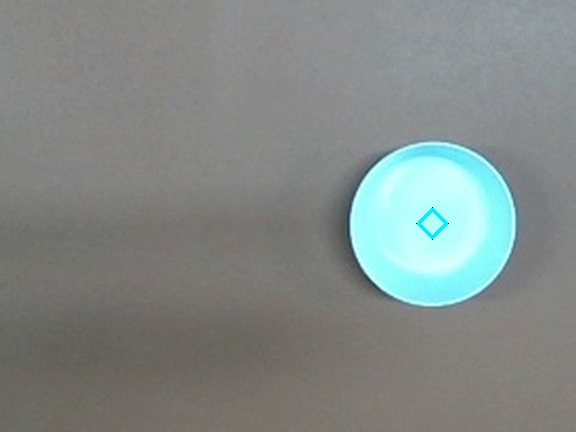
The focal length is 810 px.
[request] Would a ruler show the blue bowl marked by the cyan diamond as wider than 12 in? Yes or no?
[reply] no
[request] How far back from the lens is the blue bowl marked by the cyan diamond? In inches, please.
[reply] Approximately 24.5 in.
